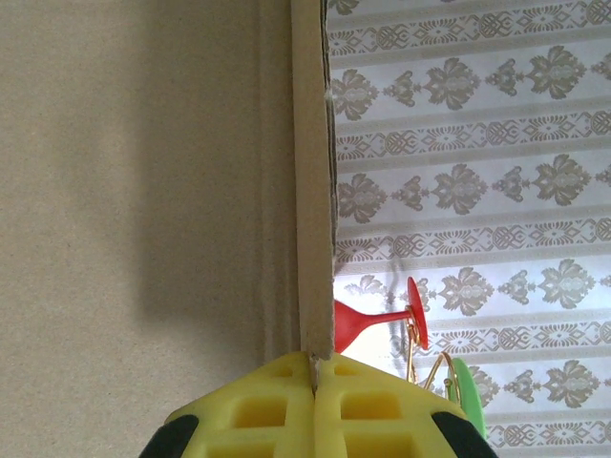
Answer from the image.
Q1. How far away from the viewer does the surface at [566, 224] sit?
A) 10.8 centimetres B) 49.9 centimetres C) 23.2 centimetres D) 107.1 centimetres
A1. B) 49.9 centimetres

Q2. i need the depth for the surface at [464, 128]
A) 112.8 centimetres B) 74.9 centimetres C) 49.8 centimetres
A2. C) 49.8 centimetres

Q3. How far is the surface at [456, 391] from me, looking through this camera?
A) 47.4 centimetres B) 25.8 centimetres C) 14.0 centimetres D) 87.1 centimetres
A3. B) 25.8 centimetres

